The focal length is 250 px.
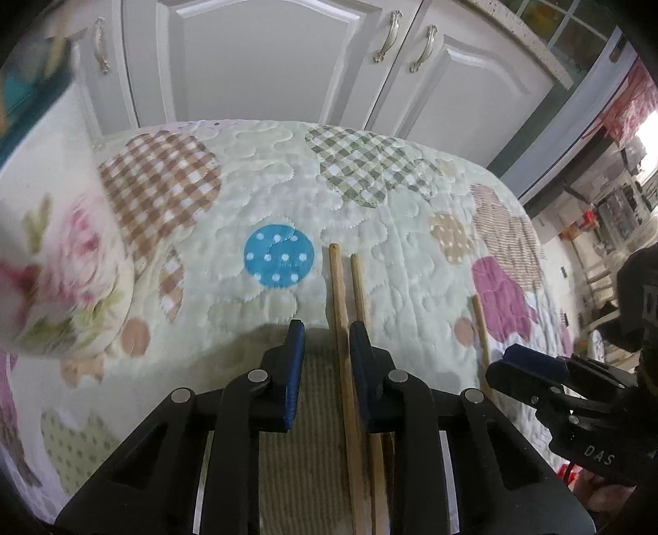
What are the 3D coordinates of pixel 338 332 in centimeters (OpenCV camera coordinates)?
(0.7, 3.3, 13.2)

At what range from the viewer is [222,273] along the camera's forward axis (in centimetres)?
13.2

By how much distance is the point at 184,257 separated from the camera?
0.130 meters

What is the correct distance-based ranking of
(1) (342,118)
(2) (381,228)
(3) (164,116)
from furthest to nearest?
(1) (342,118)
(3) (164,116)
(2) (381,228)

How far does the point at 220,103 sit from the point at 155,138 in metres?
0.239

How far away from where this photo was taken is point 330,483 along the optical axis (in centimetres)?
9.5

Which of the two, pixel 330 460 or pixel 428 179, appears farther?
pixel 428 179

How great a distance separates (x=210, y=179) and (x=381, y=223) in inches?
4.89

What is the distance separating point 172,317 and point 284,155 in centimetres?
14.0

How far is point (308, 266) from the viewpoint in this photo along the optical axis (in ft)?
0.480

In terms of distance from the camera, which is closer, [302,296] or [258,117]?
[302,296]

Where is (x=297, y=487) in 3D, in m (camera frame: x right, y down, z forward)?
(-0.014, 0.109, 0.092)

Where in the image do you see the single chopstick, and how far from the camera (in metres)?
(479, 329), 0.156 metres

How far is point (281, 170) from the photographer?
0.173 m

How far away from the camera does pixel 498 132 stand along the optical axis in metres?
0.481

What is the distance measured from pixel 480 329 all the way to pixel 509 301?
5.3 centimetres

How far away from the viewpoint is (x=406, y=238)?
174 millimetres

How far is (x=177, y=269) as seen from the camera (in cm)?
12.6

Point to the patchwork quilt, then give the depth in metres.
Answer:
(263,198), 0.160 metres
